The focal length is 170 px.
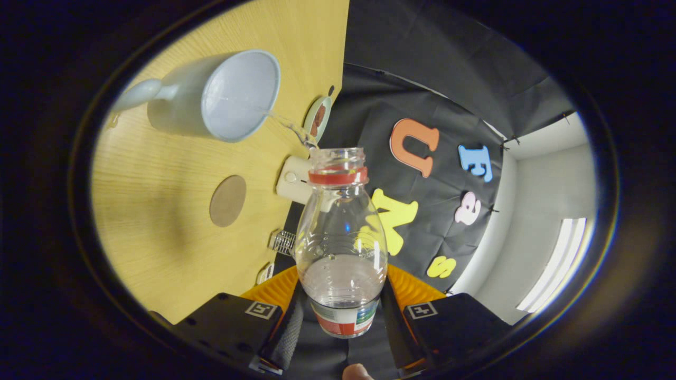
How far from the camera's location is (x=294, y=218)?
2.556ft

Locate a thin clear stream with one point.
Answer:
(289, 124)

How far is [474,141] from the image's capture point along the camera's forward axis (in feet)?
3.093

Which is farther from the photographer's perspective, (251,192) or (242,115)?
(251,192)

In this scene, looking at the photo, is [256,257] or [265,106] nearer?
[265,106]

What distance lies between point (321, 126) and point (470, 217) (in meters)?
1.186

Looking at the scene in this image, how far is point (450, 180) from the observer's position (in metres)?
0.930

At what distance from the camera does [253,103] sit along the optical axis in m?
0.113

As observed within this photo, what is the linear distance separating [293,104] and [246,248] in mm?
480

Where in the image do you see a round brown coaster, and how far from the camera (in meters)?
(228,200), 0.289 meters

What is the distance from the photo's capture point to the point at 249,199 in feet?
1.219

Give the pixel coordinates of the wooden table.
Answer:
(158, 211)

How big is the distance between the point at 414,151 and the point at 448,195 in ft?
1.271

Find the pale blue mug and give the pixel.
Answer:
(222, 97)

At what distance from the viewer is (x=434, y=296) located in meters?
0.077

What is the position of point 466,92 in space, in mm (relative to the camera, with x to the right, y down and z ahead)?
(768, -751, 667)

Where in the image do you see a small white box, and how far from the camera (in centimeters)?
(293, 179), 43.4 centimeters

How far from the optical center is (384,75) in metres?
0.755

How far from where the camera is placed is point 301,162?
44.5 centimetres

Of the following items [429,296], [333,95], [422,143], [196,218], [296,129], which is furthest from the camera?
[422,143]

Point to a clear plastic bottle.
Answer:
[340,237]

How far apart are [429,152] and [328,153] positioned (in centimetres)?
97.1

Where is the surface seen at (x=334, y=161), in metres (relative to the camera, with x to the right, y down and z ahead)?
(-0.004, -0.021, 0.087)
